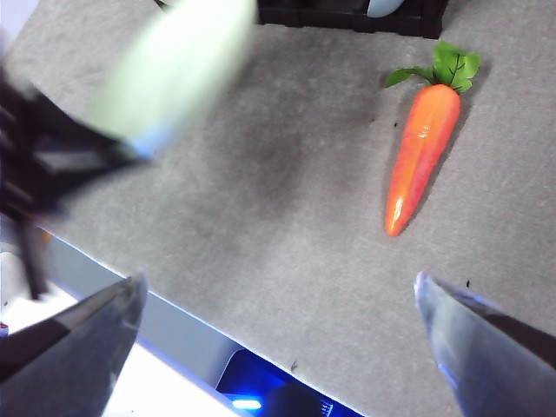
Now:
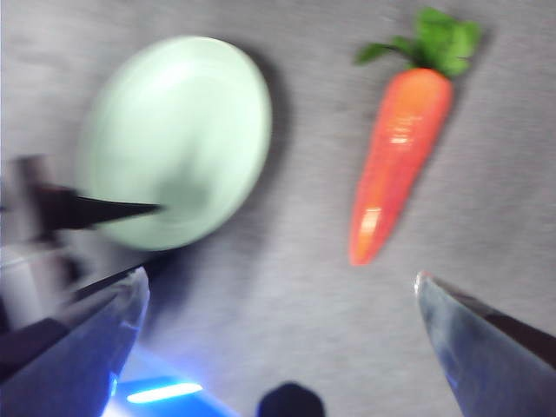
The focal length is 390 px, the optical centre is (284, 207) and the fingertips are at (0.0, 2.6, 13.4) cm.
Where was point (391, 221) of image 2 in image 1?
[417, 201]
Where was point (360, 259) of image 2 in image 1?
[394, 230]
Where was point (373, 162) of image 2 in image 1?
[401, 154]
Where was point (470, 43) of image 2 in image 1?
[474, 68]
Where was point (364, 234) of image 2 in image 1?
[397, 210]
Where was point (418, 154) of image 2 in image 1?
[437, 147]
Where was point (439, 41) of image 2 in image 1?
[450, 66]
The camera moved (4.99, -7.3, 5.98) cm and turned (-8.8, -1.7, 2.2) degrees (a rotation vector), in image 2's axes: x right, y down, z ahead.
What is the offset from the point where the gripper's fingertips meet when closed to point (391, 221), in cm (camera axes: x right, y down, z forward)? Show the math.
In image 1: (417, 201)
Lens distortion: small
With the camera's turn undone = (417, 201) rotated by (8.8, 1.7, -2.2) degrees = (431, 135)
Disparity in y = 135 - 221 = -86 px
Pixels from centre = 135 - 207 = -72 px
Depth = (focal length × move down - pixels from centre × move ahead) / disparity = (390 × (-7.3) - (-72) × 5.98) / (-86) = (-2847 - (-430.56)) / (-86) = -2416.44 / (-86) = 28.1 cm
Right of the camera = (x - centre x) × depth / focal length = (391 - 284) × 28.1 / 390 = 7.7 cm
Down from the camera = (y - centre y) × depth / focal length = (221 - 207) × 28.1 / 390 = 1.0 cm
From the fingertips = (right, down, depth) - fingertips = (7.7, 1.0, 28.1) - (0.0, 2.6, 13.4) = (7.7, -1.6, 14.7) cm
Would the fingertips close on that exact spot? no
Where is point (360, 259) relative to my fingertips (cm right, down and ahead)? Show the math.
In image 1: (394, 230)
Lens distortion: small
With the camera's turn undone = (394, 230) rotated by (8.8, 1.7, -2.2) degrees = (407, 165)
Disparity in y = 165 - 259 = -94 px
Pixels from centre = 165 - 207 = -42 px
Depth = (focal length × move down - pixels from centre × move ahead) / disparity = (390 × (-7.3) - (-42) × 5.98) / (-94) = (-2847 - (-251.16)) / (-94) = -2595.84 / (-94) = 27.6 cm
Right of the camera = (x - centre x) × depth / focal length = (360 - 284) × 27.6 / 390 = 5.4 cm
Down from the camera = (y - centre y) × depth / focal length = (259 - 207) × 27.6 / 390 = 3.7 cm
From the fingertips = (right, down, depth) - fingertips = (5.4, 3.7, 27.6) - (0.0, 2.6, 13.4) = (5.4, 1.1, 14.2) cm
Would the fingertips close on that exact spot? no
